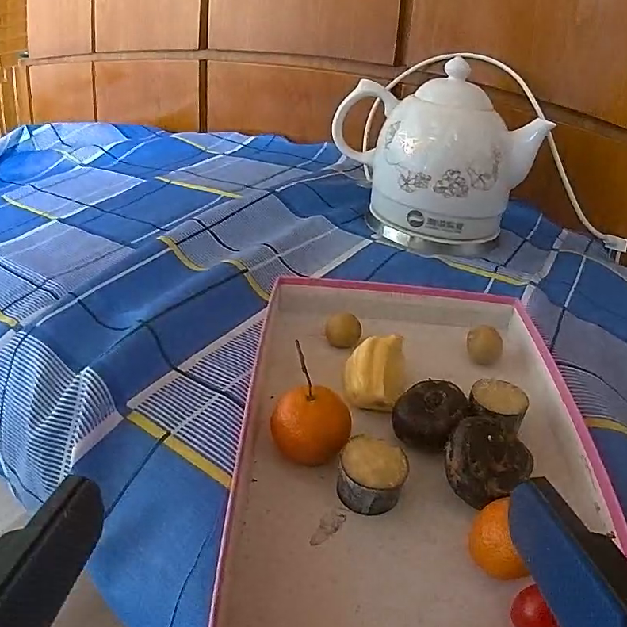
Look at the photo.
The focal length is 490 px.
### How far would I have to move to get from the yellow fruit near x=374, y=370 to the white electric kettle near x=440, y=164 in a straight line?
25.0 cm

### Estimate the real-world distance between the small red tomato near x=533, y=612 and the pink-rimmed tray near x=230, y=544.
13.0 cm

### The yellow fruit width?
3.8 cm

